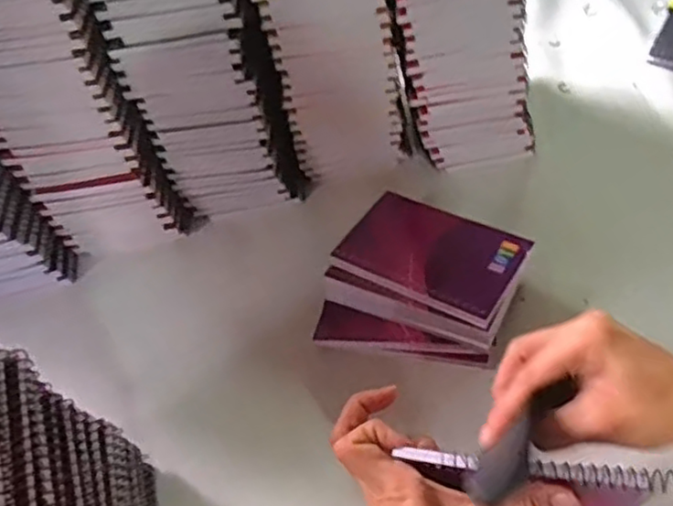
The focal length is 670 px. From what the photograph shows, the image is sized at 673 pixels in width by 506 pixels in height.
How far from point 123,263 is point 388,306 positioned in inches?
9.32

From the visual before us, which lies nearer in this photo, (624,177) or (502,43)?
(502,43)

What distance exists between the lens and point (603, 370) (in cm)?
31.4

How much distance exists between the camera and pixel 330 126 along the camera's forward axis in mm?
561

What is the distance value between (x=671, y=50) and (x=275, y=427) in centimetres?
51.2

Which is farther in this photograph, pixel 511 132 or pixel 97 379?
pixel 511 132

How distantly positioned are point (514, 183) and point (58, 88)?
0.36 m

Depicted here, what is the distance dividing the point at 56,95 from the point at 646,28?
560 mm

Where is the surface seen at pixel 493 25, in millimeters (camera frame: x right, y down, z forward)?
(116, -167, 491)

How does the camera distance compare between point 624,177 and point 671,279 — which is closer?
point 671,279

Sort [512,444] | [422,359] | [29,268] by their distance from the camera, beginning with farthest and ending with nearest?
[29,268]
[422,359]
[512,444]

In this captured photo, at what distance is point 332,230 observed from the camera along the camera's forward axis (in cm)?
56.9

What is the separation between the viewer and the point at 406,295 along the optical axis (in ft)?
1.54

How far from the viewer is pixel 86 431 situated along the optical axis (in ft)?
1.28

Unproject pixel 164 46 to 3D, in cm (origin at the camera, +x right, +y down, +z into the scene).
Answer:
(-11.5, -14.0, 48.8)

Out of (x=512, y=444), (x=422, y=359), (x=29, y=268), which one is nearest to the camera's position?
(x=512, y=444)

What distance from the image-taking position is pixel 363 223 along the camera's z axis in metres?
0.52

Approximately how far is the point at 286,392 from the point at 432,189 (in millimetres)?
223

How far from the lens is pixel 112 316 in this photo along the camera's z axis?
0.56m

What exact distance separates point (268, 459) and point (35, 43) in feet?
1.01

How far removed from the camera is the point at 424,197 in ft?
1.91

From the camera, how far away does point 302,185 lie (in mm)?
603

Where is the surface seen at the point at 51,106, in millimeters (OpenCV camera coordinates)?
(-194, -101, 506)
